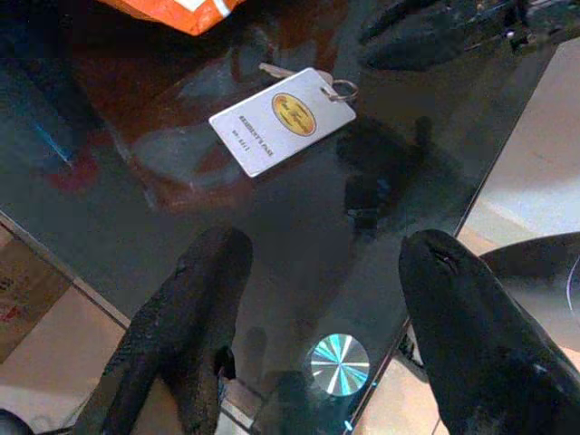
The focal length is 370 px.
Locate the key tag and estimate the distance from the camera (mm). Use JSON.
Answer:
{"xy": [280, 117], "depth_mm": 252}

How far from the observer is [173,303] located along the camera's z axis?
0.07m

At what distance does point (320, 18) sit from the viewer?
0.29m

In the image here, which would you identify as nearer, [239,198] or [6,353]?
[239,198]

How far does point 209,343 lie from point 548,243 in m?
0.40

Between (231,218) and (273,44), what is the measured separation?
0.15 metres

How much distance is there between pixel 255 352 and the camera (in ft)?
0.64

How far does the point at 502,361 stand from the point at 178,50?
286mm

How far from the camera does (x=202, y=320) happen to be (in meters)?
0.07

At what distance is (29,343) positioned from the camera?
2.433 feet

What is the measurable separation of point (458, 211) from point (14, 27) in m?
0.34

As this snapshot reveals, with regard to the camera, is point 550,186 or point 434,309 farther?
point 550,186

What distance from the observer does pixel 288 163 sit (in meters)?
0.24

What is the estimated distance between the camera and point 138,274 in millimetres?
207

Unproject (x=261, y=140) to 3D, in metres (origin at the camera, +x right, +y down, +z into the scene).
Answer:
(-0.021, -0.053, 0.245)

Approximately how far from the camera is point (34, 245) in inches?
8.45

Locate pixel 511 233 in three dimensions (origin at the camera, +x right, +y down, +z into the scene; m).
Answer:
(0.509, 0.033, 0.855)

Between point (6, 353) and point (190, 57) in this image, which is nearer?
point (190, 57)
